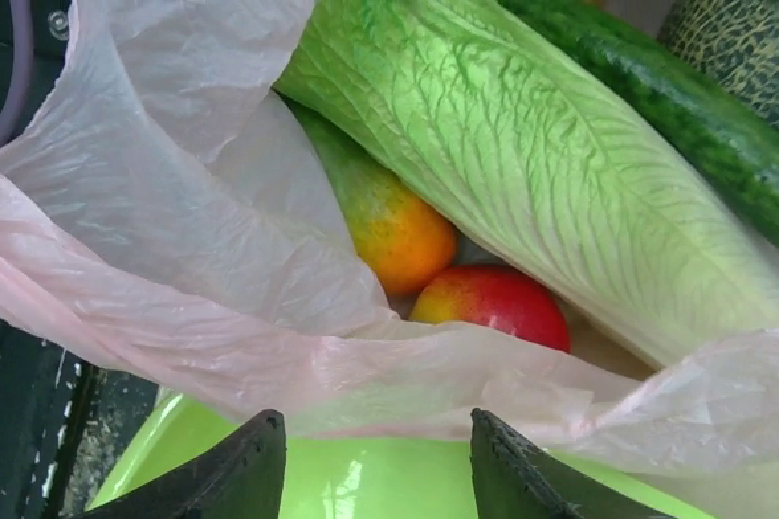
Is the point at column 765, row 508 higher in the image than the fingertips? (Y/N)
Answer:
N
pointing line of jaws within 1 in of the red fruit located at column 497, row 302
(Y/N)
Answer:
N
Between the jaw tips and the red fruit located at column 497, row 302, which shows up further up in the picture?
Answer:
The red fruit located at column 497, row 302
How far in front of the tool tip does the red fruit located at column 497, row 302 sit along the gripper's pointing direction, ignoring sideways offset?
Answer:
About 93 mm
